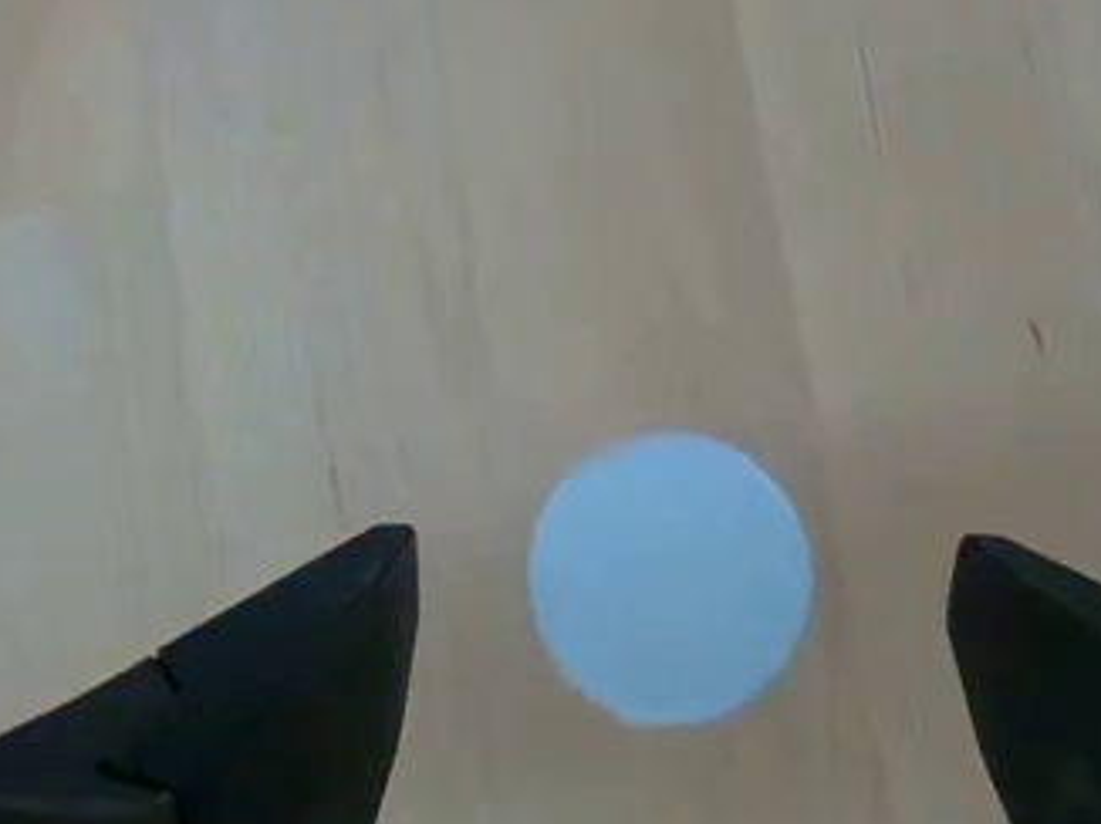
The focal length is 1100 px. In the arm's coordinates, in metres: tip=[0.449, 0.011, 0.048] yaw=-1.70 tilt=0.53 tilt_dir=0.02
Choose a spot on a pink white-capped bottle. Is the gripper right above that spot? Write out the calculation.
Pink white-capped bottle: at (670, 575)
Spot straight below the gripper: (691, 587)
Gap right in the image ≈ -0.002 m
Gap up in the image ≈ 0.001 m
Image right, in the arm's axes = (cos(yaw), sin(yaw)) = (cos(-1.70), sin(-1.70)) = (-0.129, -0.992)
Image up, in the arm's axes = (-sin(yaw), cos(yaw)) = (0.992, -0.129)
Move = gap right × image right + gap up × image up = -0.002 × (-0.129, -0.992) + 0.001 × (0.992, -0.129) = (0.001, 0.002) m
Goal = tip + move = (0.449, 0.011) + (0.001, 0.002) = (0.450, 0.013) m
Length of the move = √(0.001² + 0.002²) = 0.002 m
Lined up (within 0.02 m)? 0.002 < 0.02, so yes
